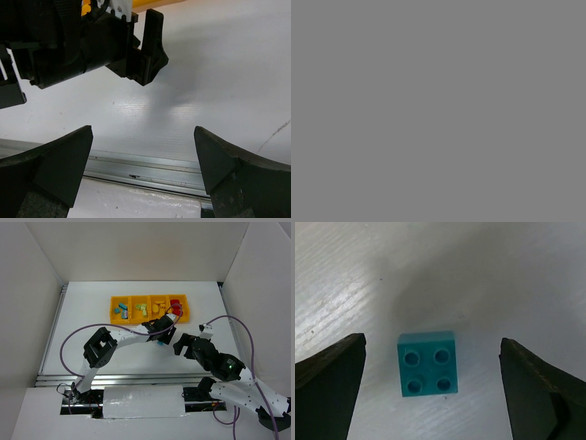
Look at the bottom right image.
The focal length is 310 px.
Query: I need the distance between the fingertips and the square cyan four-stud brick near x=427, y=367. Answer in m. Leave out the unit.
Result: 0.024
